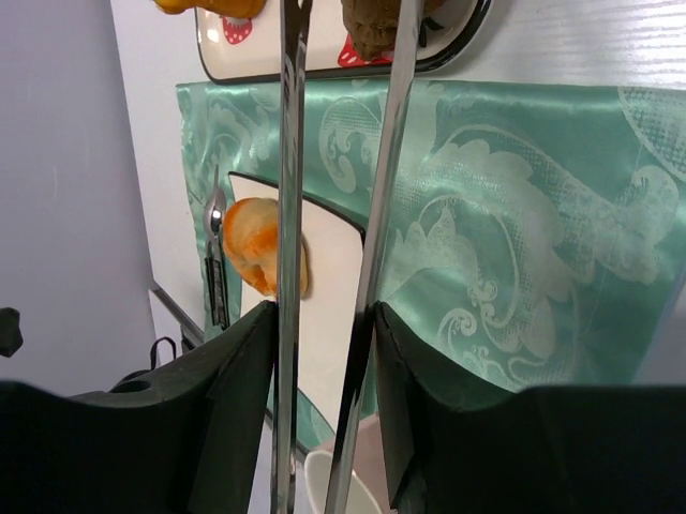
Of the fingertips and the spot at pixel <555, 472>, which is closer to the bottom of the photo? The spot at pixel <555, 472> is nearer the bottom of the photo than the fingertips.
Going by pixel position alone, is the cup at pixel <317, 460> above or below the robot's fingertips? The cup at pixel <317, 460> appears below the robot's fingertips in the 2D image.
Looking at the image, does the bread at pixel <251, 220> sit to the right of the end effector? No
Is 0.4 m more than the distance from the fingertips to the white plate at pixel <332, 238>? Yes
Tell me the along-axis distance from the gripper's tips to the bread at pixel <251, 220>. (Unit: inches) Still 7.4 in.
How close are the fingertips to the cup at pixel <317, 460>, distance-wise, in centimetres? About 14.2 cm.
